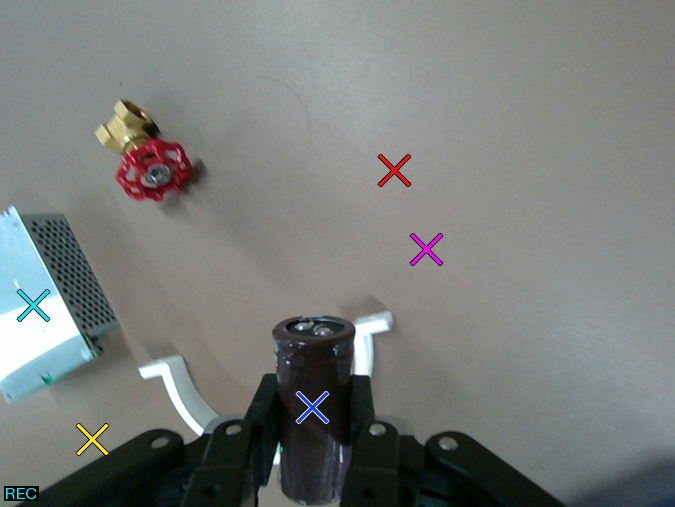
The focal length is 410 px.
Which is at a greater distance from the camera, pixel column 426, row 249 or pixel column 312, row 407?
pixel column 426, row 249

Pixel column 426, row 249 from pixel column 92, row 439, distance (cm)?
33.7

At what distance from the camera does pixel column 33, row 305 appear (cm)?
31.2

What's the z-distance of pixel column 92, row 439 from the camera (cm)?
36.2

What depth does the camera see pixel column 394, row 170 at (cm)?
28.2

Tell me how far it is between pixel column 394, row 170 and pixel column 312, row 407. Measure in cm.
18.7

